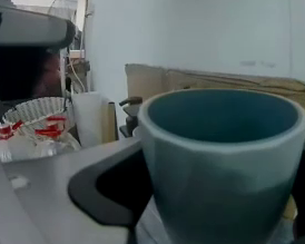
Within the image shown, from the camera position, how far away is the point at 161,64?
471 mm

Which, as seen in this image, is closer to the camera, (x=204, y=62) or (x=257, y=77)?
(x=257, y=77)

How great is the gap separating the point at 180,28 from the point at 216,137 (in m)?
0.339

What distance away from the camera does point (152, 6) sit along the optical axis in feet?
1.534

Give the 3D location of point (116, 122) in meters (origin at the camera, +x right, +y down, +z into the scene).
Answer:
(-0.209, 0.003, 1.065)

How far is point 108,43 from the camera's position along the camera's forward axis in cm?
100.9

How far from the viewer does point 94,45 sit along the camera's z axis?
1.487m

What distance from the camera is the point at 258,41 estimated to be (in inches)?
7.84

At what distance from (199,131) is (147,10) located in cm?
54.1

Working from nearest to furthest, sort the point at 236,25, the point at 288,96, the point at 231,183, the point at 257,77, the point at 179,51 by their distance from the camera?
the point at 231,183
the point at 288,96
the point at 257,77
the point at 236,25
the point at 179,51

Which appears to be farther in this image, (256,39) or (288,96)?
(256,39)

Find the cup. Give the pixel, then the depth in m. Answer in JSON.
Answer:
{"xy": [219, 167], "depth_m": 0.062}

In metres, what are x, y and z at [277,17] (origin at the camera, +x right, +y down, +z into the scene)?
(0.170, -0.141, 0.158)

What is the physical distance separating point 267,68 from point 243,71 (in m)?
0.047

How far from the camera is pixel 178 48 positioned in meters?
0.386

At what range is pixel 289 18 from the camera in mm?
142

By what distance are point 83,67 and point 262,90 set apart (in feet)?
6.266

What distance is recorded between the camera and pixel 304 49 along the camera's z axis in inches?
5.34
